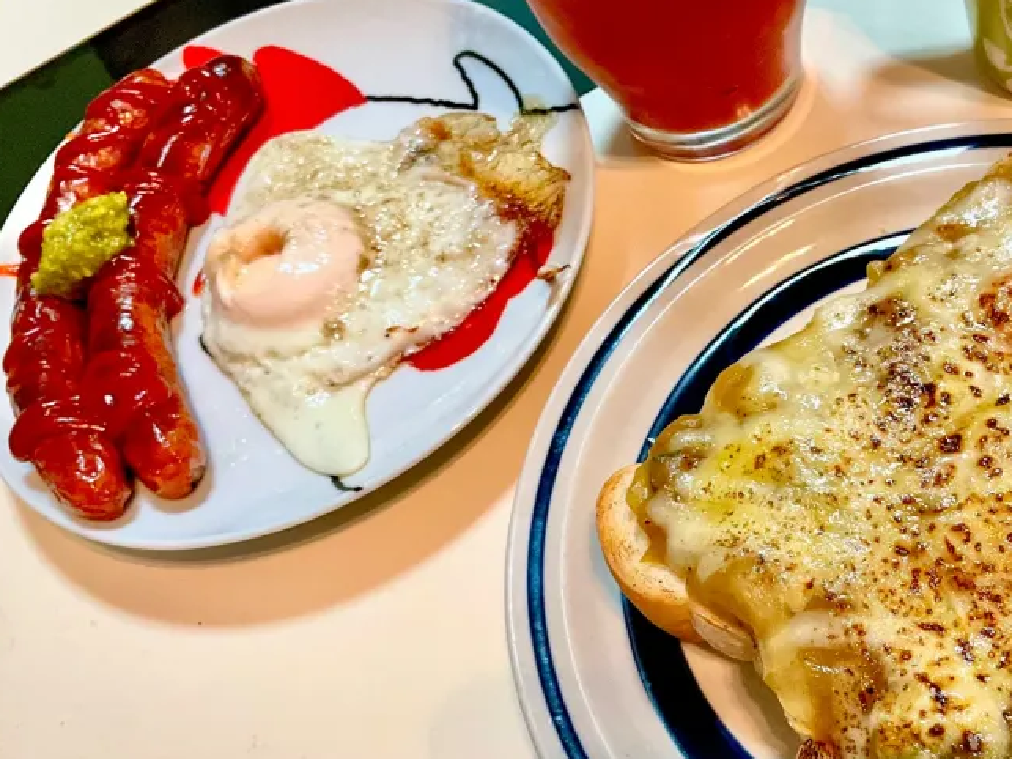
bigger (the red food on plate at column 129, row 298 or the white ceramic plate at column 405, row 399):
the white ceramic plate
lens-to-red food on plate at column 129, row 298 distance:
37 centimeters
